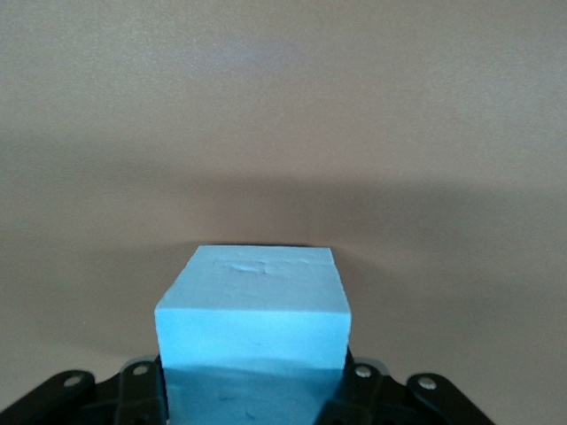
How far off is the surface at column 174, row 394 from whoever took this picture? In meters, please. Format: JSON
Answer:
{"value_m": 0.12}
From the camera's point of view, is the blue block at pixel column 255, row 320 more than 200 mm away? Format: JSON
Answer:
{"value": false}
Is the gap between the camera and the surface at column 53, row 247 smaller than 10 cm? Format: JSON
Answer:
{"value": false}
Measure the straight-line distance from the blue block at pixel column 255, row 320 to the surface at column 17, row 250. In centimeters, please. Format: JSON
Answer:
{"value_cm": 15}
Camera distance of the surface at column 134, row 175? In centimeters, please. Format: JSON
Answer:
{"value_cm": 16}
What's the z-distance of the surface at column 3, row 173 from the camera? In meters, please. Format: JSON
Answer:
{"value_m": 0.16}
